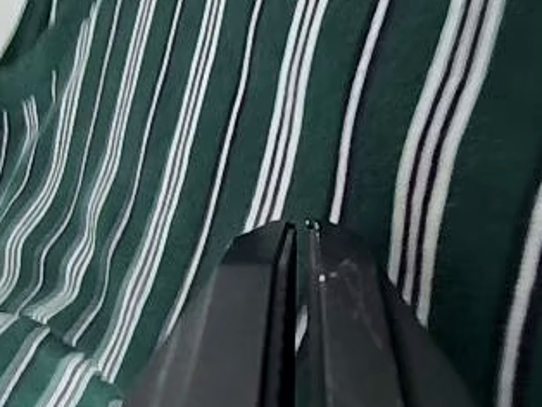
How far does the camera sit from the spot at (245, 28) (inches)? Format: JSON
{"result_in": 5.1}
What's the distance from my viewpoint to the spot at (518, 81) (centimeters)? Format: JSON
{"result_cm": 8.9}
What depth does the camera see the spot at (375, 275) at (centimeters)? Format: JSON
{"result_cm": 6.9}
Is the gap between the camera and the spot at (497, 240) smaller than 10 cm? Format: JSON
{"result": true}
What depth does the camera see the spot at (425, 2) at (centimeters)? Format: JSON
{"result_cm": 10.6}
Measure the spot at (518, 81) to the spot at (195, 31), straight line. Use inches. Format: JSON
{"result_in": 3.5}
